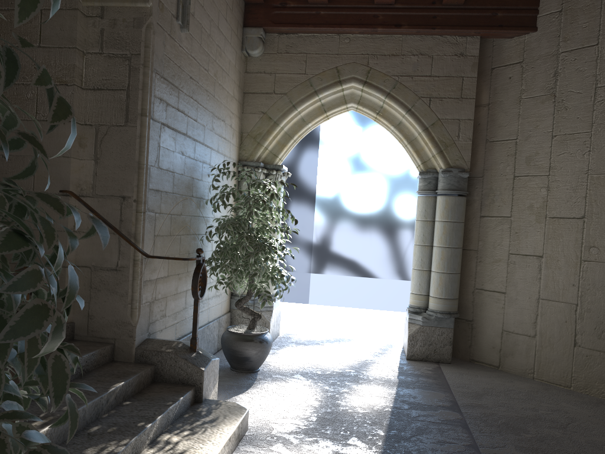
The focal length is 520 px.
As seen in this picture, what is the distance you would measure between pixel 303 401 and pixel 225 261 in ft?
3.69

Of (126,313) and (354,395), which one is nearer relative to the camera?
(126,313)

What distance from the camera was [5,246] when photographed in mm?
598

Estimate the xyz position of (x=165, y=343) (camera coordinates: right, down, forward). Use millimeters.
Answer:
(-812, 546, 3095)

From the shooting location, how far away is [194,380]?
2.97 m

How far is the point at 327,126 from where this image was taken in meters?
6.71

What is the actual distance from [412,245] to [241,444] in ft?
14.4

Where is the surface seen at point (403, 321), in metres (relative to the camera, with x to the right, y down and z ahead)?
(1.35, 0.93, 6.95)

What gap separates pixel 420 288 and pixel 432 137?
139cm

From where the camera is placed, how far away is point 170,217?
340cm

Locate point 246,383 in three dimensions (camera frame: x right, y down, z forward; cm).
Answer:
(-40, 95, 376)

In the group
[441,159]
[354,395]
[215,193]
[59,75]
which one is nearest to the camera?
[59,75]

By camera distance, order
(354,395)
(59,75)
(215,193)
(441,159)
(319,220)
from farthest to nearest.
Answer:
(319,220), (441,159), (215,193), (354,395), (59,75)

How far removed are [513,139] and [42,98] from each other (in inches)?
146

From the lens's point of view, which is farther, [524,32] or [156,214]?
[524,32]

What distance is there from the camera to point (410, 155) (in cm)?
496

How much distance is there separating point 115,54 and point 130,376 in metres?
1.79

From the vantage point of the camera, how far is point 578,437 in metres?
3.12

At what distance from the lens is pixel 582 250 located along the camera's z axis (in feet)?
13.5

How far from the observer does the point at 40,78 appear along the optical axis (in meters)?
0.69

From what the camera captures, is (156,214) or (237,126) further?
(237,126)

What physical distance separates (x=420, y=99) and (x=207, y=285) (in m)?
2.52

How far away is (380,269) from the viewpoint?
263 inches
